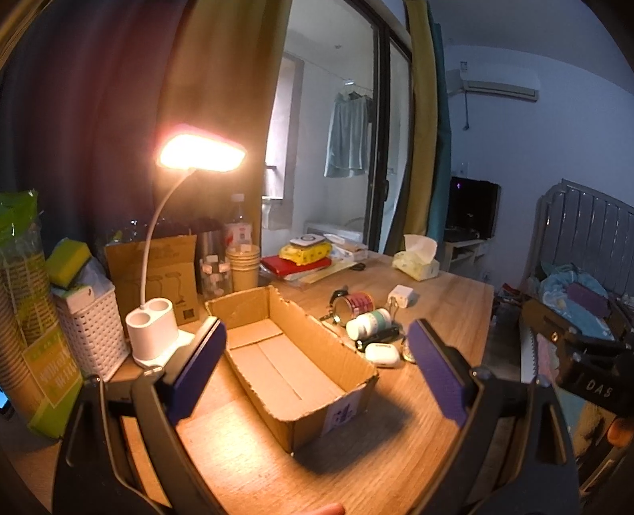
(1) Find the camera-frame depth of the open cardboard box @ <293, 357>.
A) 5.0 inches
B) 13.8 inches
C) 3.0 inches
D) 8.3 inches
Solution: B
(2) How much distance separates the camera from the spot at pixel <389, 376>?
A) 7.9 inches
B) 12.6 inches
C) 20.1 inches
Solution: B
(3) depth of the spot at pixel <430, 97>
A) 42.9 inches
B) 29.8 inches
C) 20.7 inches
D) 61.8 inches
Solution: A
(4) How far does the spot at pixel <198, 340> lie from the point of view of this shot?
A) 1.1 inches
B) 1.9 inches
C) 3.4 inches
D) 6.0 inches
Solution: C
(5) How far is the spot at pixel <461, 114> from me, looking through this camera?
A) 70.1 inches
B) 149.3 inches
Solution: A
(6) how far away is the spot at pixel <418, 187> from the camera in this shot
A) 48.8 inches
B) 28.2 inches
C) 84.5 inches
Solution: A
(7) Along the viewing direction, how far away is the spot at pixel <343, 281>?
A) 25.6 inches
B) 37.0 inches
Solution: A
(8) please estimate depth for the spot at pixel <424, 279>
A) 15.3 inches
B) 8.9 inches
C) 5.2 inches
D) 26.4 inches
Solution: D
